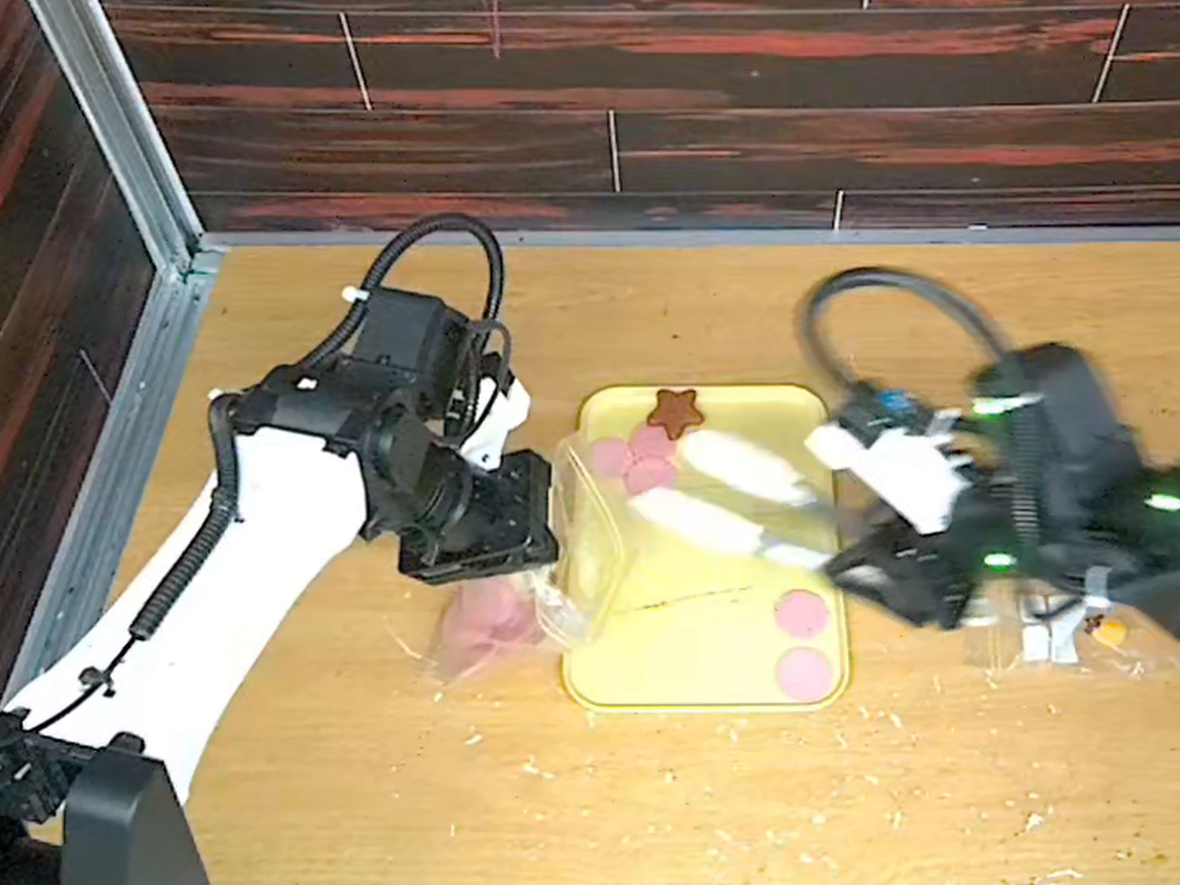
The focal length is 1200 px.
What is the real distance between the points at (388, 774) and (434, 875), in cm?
8.3
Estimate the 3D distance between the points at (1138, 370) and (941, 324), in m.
0.591
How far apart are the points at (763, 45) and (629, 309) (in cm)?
28.1
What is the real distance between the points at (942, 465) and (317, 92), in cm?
68.7
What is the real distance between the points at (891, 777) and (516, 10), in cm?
68.7
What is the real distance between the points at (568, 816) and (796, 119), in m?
0.634
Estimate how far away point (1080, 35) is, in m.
1.057
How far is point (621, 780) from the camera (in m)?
0.880
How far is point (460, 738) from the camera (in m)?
0.904
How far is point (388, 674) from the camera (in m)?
0.940
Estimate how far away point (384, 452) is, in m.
0.601
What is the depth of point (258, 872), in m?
0.844
